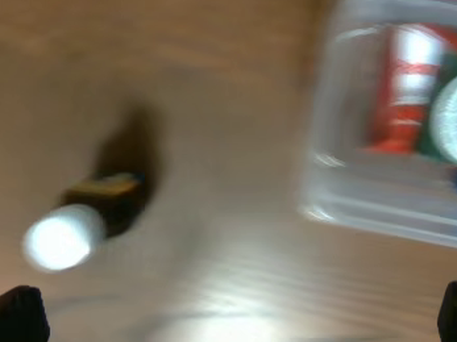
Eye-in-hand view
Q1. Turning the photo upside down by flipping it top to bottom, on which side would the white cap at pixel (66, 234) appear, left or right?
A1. left

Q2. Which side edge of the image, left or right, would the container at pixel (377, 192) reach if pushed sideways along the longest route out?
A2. left

